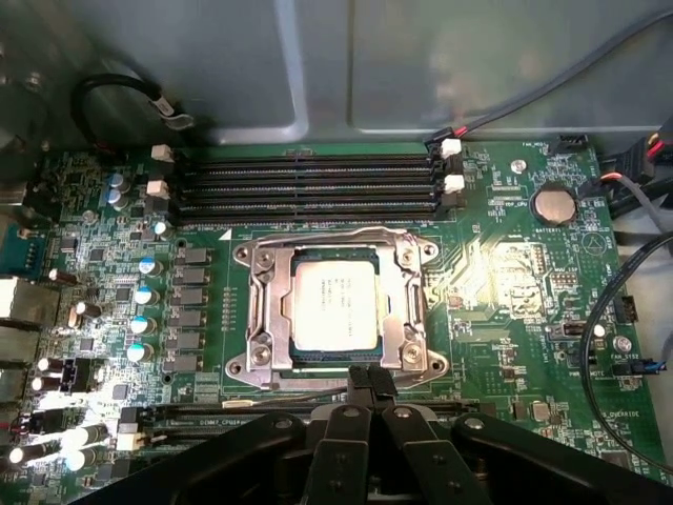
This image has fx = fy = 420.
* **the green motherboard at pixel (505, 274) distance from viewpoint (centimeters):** 21
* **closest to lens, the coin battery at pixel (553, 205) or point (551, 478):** point (551, 478)
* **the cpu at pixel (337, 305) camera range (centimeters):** 20
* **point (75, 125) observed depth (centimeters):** 21
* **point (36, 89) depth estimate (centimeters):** 18
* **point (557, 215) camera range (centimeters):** 21
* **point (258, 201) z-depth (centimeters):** 22
